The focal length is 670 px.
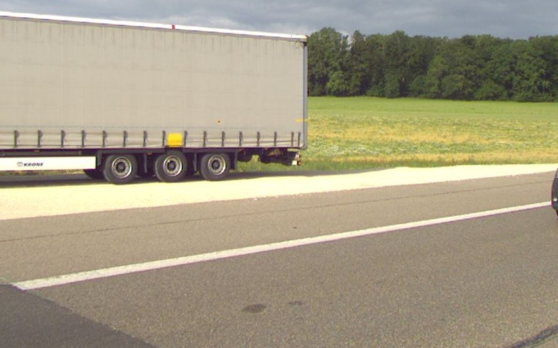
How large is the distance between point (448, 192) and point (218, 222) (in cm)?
709

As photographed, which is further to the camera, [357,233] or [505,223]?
[505,223]

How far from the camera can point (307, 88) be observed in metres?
19.6

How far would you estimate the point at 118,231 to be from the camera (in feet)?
30.2

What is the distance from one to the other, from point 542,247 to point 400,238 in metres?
1.71

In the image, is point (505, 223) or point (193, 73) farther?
point (193, 73)

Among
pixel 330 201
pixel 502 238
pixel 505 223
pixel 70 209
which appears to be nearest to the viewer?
pixel 502 238

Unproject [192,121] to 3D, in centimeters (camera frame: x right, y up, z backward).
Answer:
(-233, 134, -1780)

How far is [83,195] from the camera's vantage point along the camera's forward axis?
1422cm

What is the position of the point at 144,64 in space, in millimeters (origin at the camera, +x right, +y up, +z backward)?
(-3467, 2728, -17031)

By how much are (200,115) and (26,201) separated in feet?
20.0

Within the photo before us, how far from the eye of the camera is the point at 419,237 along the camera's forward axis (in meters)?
9.39

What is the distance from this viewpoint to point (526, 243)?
9.00 m

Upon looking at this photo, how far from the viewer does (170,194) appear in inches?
575

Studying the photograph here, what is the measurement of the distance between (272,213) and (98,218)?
293 cm

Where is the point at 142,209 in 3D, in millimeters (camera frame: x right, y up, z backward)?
(-2400, -600, -11721)

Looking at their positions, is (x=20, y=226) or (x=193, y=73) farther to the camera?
(x=193, y=73)

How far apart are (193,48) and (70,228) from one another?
9.18 metres

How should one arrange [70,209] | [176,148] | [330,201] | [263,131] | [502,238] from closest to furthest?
[502,238] → [70,209] → [330,201] → [176,148] → [263,131]

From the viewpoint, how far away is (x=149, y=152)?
1683cm

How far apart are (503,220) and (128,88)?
9672 millimetres

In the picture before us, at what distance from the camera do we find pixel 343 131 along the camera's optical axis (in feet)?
238

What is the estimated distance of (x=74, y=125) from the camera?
16150 millimetres
